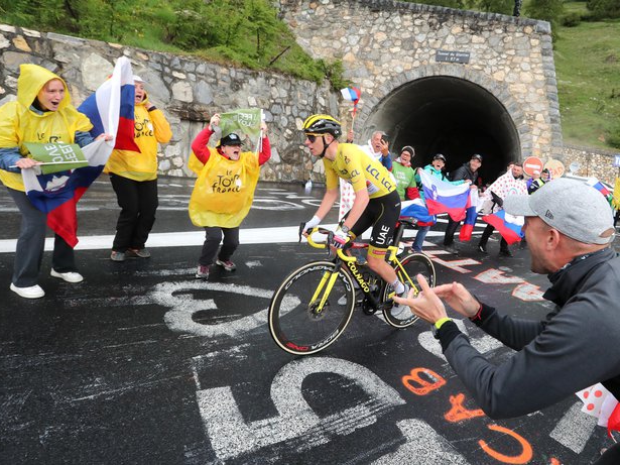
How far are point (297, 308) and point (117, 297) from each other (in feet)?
6.45

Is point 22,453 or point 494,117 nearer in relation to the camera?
point 22,453

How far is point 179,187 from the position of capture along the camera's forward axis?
11664 mm

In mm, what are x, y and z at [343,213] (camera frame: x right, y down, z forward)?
(598, -346, 7332)

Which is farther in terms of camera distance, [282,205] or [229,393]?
[282,205]

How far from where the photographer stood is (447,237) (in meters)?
8.83

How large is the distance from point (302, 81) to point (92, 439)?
55.3ft

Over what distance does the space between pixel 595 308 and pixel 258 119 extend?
15.0ft

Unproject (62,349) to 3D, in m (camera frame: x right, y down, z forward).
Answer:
(-1.90, 0.90, 3.11)

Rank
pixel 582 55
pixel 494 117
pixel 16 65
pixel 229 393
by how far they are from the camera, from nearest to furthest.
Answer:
pixel 229 393 → pixel 16 65 → pixel 494 117 → pixel 582 55

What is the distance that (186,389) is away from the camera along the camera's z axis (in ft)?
9.26

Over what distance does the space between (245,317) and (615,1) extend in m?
90.5

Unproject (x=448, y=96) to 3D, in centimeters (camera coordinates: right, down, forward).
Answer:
(730, -720, 2156)

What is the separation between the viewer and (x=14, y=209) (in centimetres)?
674

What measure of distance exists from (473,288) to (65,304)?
5387mm

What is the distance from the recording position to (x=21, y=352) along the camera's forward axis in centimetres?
300

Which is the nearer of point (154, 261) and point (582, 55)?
point (154, 261)

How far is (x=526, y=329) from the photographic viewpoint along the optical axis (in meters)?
2.06

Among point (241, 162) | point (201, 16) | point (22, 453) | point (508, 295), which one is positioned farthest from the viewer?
point (201, 16)

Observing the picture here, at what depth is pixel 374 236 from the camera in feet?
13.4

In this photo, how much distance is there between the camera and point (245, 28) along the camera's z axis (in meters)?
16.0

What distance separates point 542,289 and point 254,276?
4.74 metres

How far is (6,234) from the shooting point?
5486 millimetres
